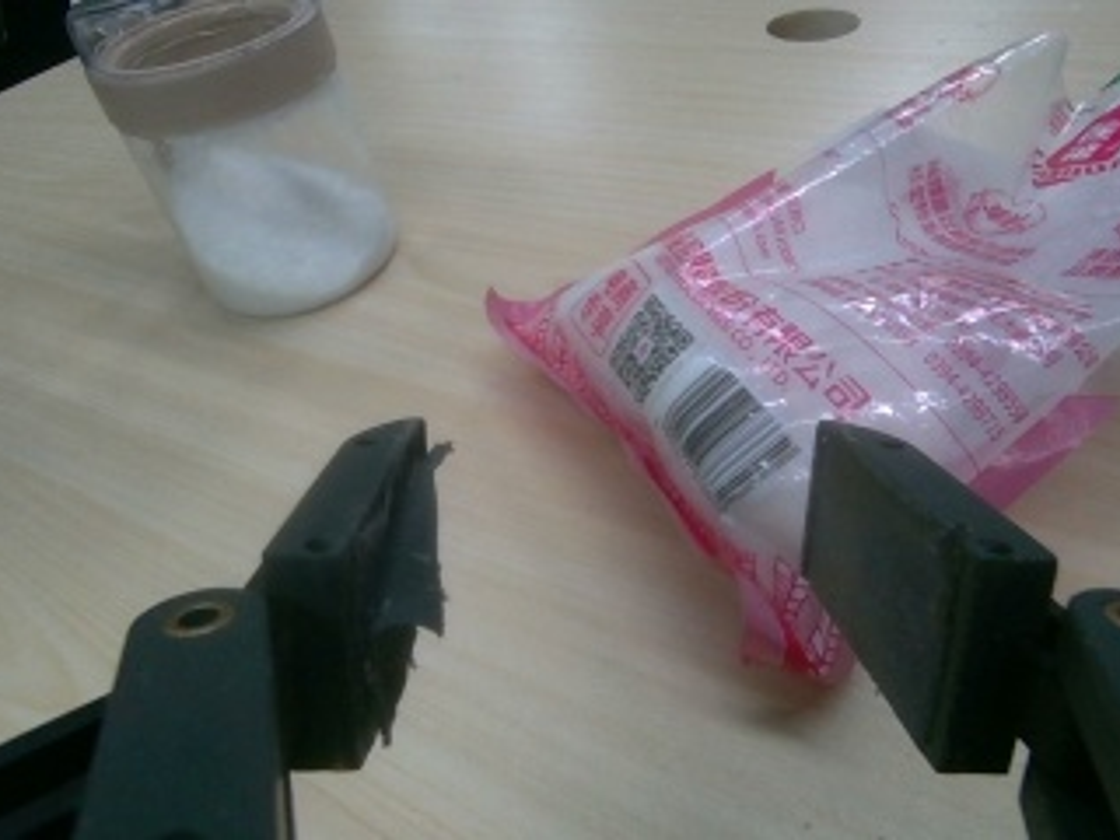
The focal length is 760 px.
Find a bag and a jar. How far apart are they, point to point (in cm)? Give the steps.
Bag: pixel (890, 299), depth ≈ 16.4 cm
Jar: pixel (253, 173), depth ≈ 25.1 cm
Difference in the image plane ≈ 18.1 cm
Depth difference = 25.1 - 16.4 = 8.7 cm
Total distance = √(difference in the image plane² + depth difference²) = √(18.1² + 8.7²) = 20.1 cm
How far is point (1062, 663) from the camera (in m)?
0.07
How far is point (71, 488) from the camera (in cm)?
24.5
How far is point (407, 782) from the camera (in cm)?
16.1
